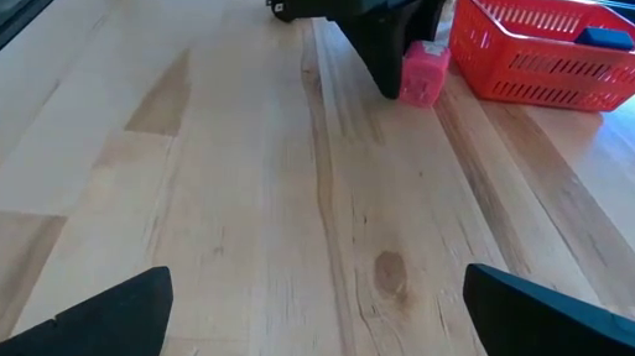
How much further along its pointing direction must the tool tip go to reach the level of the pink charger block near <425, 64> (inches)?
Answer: 8.5 in
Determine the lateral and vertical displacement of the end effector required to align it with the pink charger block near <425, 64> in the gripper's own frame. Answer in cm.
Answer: right by 8.7 cm; up by 5.4 cm
